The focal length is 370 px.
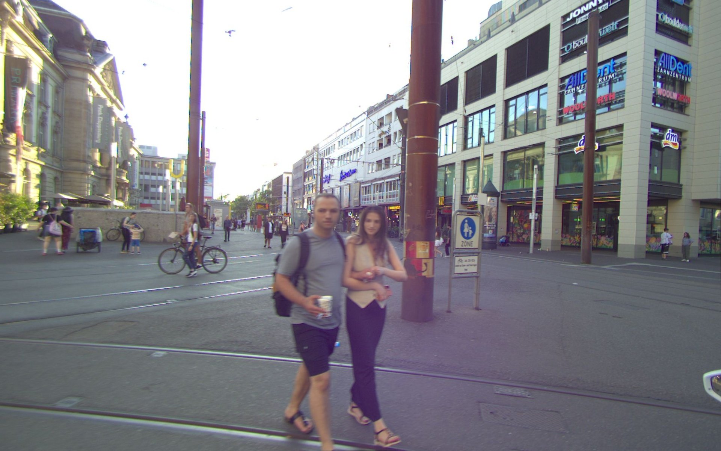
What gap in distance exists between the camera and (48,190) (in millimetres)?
40179

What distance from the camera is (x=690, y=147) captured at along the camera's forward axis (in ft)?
80.5

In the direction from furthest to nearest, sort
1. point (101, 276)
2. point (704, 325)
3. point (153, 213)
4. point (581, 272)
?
point (153, 213)
point (581, 272)
point (101, 276)
point (704, 325)

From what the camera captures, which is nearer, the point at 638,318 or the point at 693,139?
the point at 638,318

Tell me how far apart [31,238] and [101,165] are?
4069 centimetres

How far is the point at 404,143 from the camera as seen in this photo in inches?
226

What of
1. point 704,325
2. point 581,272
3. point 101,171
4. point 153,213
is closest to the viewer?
point 704,325

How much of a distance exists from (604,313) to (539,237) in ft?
77.0

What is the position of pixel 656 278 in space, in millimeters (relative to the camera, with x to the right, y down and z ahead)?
(10314, 1691, 12992)

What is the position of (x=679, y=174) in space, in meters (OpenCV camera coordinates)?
(20.96, -3.44, 24.46)

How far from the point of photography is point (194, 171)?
52.8ft

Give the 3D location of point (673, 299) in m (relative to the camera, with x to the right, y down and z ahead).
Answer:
(7.55, 1.67, 9.01)

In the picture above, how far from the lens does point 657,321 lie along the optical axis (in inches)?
255

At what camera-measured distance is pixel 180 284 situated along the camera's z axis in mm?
8055

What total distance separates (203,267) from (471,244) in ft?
23.1

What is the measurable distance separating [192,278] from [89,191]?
1563 inches

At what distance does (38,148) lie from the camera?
123ft

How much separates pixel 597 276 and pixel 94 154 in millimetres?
56590

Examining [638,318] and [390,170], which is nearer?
[638,318]

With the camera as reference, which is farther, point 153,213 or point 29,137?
point 29,137

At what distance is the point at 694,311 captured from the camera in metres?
7.54

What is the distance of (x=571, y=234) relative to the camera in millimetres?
31611

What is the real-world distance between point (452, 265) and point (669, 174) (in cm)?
2732
